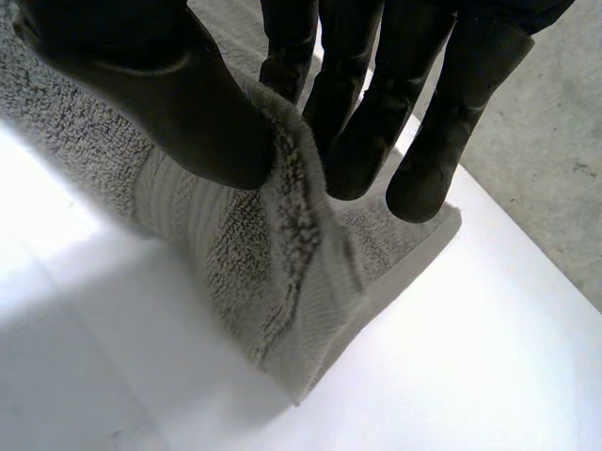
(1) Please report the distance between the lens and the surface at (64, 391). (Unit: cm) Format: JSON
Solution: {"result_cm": 12}
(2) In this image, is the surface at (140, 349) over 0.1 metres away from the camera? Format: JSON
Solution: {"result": true}
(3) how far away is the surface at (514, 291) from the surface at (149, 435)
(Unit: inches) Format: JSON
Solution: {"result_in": 15}
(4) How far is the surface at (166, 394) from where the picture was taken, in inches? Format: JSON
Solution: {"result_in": 5}
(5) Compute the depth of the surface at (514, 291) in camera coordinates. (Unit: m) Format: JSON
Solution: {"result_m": 0.38}
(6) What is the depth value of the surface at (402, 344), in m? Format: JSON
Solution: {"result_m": 0.22}
